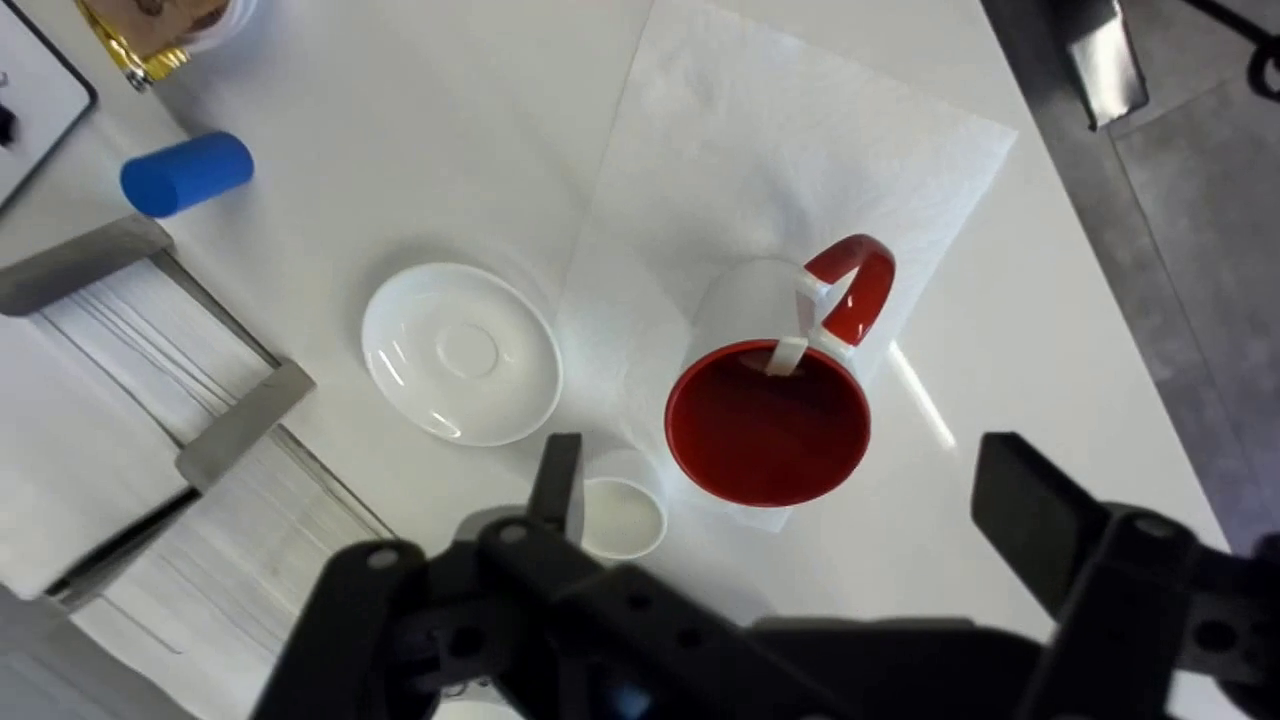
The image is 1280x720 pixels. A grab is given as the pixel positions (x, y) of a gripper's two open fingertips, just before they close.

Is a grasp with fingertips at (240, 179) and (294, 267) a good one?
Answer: No

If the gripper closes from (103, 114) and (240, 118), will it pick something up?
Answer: No

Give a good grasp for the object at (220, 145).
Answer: [[160, 123], [219, 217]]

